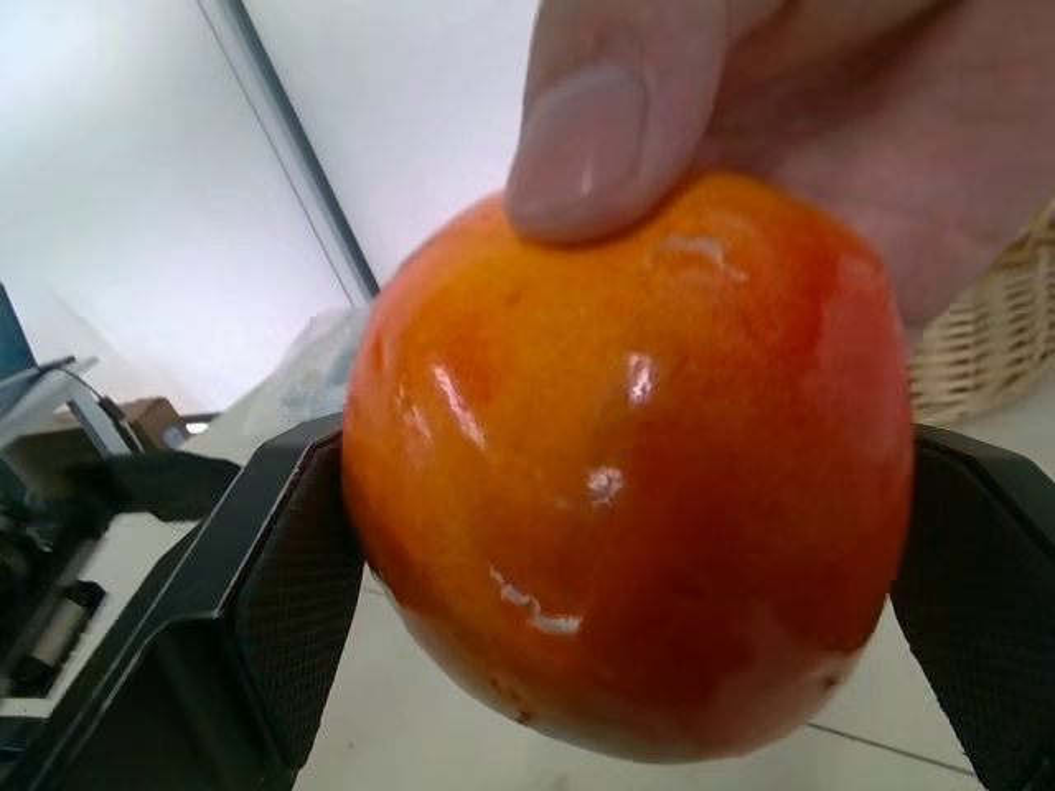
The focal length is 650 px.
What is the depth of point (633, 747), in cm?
7.1
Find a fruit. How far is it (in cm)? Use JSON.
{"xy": [627, 480], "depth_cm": 6.1}
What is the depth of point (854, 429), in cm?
6.3
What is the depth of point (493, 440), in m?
0.064
